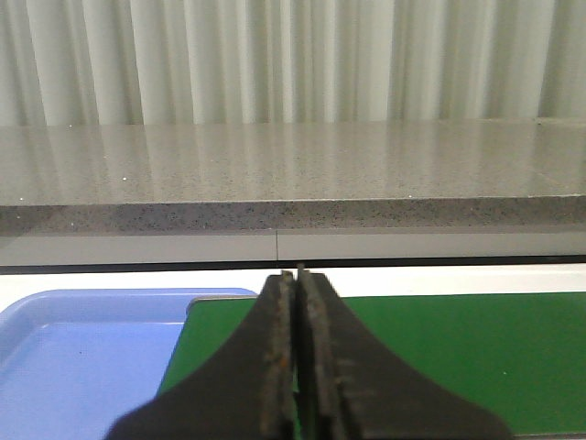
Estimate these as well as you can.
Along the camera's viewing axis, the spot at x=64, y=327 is 47.0 centimetres out.
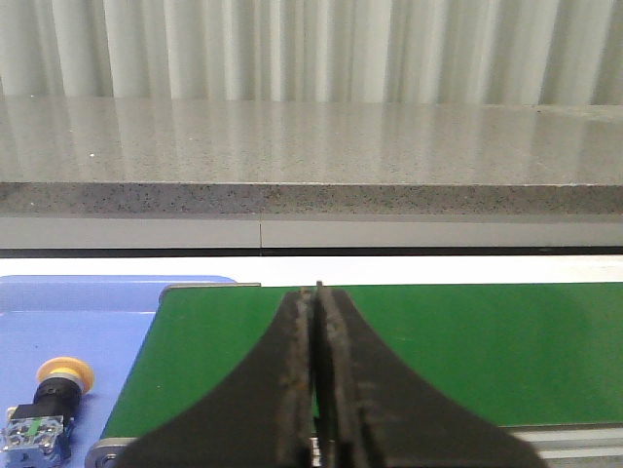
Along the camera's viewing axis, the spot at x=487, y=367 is 30.6 centimetres out.
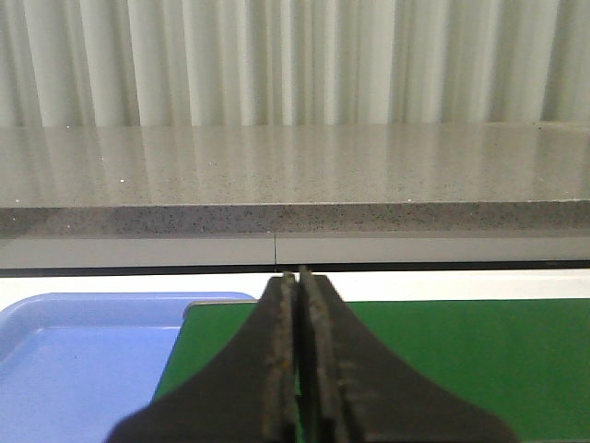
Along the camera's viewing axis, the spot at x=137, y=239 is 57.7 centimetres out.
